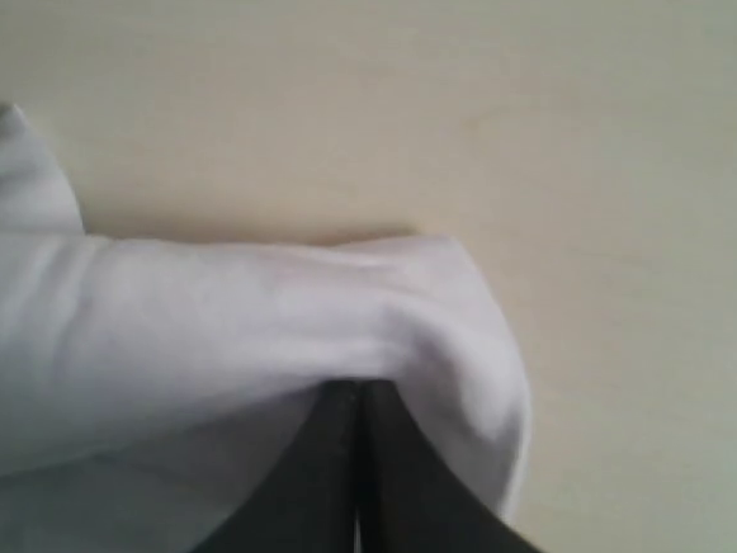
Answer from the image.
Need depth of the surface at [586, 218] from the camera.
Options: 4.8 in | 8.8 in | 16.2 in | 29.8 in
4.8 in
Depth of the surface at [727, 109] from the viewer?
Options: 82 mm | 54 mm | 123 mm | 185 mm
123 mm
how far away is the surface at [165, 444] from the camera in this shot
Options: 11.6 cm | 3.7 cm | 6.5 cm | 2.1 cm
11.6 cm
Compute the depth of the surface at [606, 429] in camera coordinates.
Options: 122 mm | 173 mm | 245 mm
122 mm
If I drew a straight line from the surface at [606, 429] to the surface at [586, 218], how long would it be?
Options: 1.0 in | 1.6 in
1.6 in
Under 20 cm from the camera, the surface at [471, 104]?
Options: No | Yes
Yes
